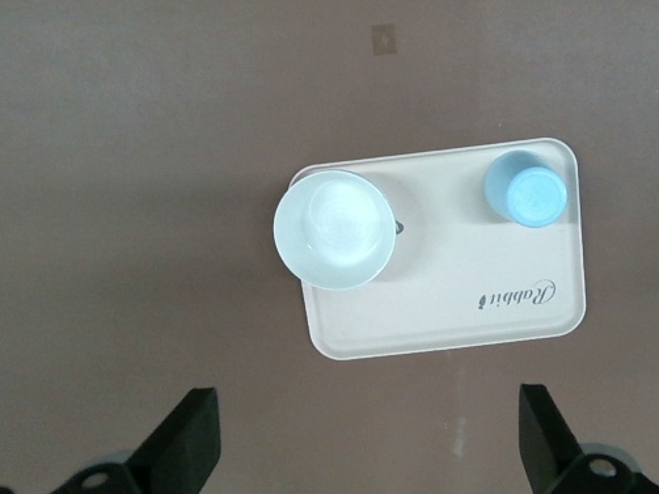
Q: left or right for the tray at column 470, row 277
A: right
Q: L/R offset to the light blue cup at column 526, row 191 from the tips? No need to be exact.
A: right 11 cm
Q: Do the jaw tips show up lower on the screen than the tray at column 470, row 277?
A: yes
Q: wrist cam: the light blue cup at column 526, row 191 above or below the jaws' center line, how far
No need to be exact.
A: up 5 cm
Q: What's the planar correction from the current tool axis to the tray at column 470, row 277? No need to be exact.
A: right 8 cm; down 5 cm
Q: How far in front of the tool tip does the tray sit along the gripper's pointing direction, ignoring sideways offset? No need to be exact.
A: around 39 cm
